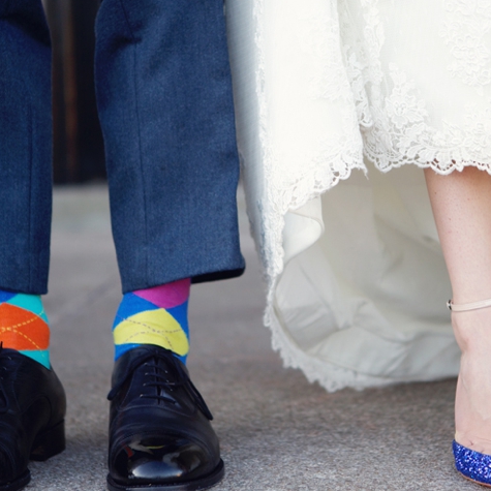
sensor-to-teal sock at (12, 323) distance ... 1.27 m
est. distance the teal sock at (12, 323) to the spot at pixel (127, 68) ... 0.28 m
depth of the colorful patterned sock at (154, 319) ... 1.27 m
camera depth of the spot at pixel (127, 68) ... 1.26 m
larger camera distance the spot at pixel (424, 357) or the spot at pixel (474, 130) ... the spot at pixel (424, 357)
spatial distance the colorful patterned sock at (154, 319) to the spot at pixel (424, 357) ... 0.41 m
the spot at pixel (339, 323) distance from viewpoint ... 1.50 m
